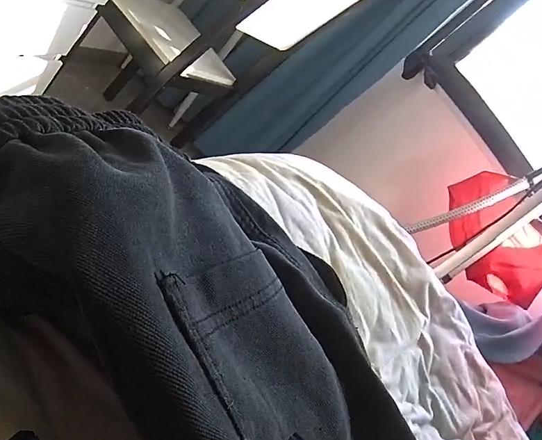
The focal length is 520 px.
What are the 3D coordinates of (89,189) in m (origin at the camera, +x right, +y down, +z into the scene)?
(-0.065, -0.012, 0.182)

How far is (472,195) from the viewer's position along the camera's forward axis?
1525mm

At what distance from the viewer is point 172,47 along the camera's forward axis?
1394 millimetres

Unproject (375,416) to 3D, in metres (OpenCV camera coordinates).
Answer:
(0.074, 0.127, 0.327)

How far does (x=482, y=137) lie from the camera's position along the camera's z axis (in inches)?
72.34

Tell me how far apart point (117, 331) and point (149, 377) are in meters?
0.018

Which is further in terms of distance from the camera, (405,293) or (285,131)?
(285,131)

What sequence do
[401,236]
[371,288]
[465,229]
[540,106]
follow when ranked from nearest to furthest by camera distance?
[371,288]
[401,236]
[465,229]
[540,106]

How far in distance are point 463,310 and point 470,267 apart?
13.5 centimetres

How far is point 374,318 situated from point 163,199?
381 millimetres

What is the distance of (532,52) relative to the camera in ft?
5.835

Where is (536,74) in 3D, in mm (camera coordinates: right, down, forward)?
(1049, -602, 1787)

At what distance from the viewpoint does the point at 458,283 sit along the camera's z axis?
1.566 m

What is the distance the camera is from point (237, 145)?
2003mm

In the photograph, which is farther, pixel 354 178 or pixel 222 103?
pixel 354 178

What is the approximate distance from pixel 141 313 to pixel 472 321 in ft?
4.988

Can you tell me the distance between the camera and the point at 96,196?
0.182 metres

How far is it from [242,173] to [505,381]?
4.062 feet

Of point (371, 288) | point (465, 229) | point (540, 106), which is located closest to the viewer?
point (371, 288)

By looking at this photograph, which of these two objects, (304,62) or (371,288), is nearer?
(371,288)

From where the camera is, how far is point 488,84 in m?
1.859

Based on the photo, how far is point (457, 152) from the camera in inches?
71.88

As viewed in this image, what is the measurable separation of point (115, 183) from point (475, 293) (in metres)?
1.555
